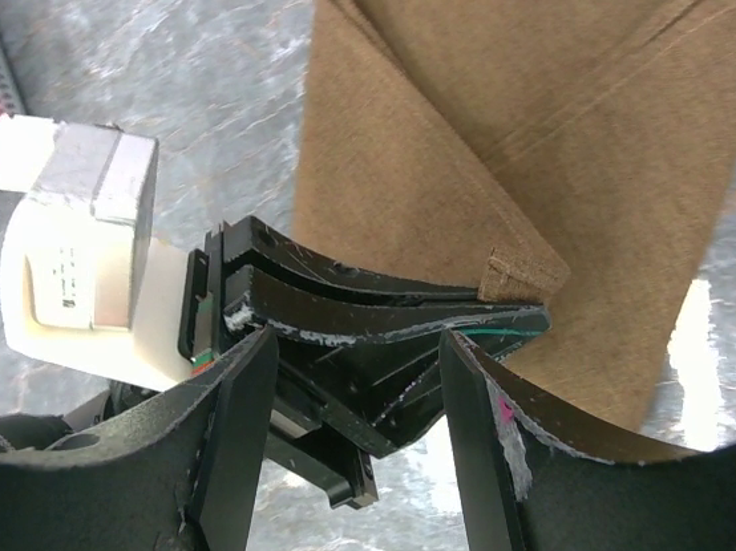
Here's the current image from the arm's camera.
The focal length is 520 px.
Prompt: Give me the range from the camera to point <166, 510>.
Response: about 7.1 centimeters

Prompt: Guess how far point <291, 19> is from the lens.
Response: about 33.2 centimeters

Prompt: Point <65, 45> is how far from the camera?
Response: about 43.9 centimeters

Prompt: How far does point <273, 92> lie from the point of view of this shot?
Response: about 34.3 centimeters

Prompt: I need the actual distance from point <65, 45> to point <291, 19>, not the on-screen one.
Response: about 24.0 centimeters

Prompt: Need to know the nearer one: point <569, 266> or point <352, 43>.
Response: point <569, 266>

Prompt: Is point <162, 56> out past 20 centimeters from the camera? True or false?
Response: true

